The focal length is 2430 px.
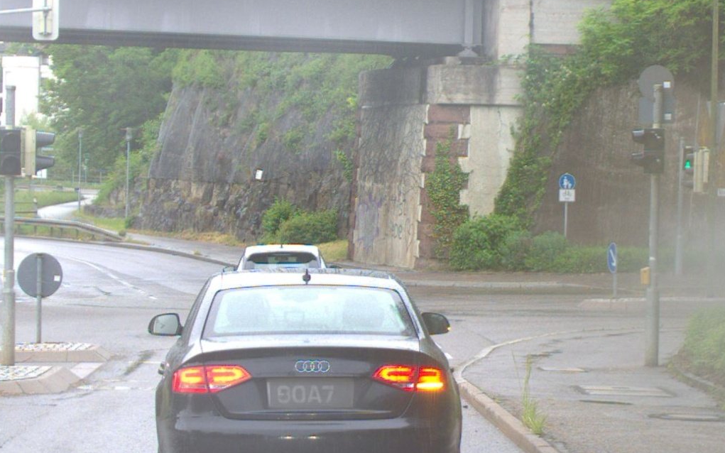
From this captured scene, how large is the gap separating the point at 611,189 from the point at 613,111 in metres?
2.03

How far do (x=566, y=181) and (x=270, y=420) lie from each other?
51.1 metres

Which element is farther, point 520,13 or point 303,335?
point 520,13

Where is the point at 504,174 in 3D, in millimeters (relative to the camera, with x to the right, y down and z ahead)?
(3749, -1374, 64381)

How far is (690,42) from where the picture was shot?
62.6m

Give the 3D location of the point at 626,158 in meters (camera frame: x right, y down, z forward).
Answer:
(6.83, -1.74, 62.98)

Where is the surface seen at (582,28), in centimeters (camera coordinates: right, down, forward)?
(583, -520, 6472)

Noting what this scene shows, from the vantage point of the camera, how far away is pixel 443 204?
65.1 m

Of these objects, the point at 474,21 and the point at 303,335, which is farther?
the point at 474,21

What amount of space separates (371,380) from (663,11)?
50783 mm

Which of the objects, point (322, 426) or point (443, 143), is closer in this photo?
point (322, 426)

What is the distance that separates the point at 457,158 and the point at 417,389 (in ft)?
168

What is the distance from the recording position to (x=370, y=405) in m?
13.0

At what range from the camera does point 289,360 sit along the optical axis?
13017 mm

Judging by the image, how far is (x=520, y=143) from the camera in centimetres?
6455

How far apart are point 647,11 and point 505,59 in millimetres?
4872

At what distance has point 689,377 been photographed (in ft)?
91.6

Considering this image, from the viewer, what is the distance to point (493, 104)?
64.2 metres

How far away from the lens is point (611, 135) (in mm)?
63212

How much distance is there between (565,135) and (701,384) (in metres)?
37.9

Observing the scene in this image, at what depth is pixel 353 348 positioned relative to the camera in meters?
13.0
